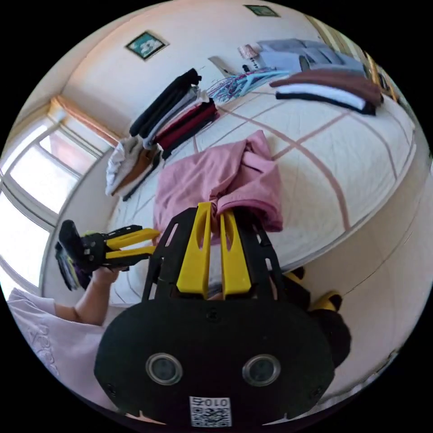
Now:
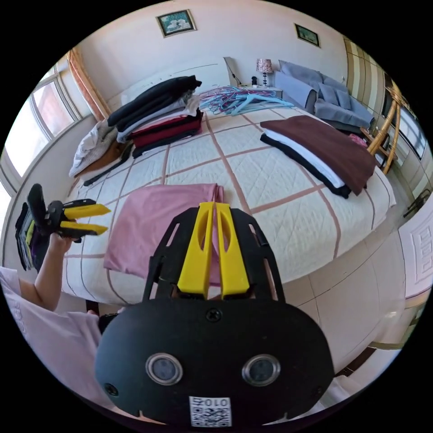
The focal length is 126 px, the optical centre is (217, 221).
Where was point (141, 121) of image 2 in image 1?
[161, 121]
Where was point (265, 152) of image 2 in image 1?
[286, 104]
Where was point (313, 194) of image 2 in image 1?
[346, 118]
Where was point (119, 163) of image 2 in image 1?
[151, 169]
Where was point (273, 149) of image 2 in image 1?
[291, 100]
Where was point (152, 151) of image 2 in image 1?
[180, 147]
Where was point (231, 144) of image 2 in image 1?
[251, 110]
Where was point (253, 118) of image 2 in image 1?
[261, 89]
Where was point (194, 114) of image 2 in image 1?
[207, 101]
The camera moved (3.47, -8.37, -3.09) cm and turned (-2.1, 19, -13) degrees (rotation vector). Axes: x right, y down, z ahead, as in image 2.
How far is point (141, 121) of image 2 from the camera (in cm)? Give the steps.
Same point in image 1: (161, 121)
Lens distortion: too large to triangulate
Depth ~ 28.1 cm
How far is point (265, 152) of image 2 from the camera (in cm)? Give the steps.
Same point in image 1: (286, 104)
Lens distortion: too large to triangulate
Depth ~ 27.4 cm
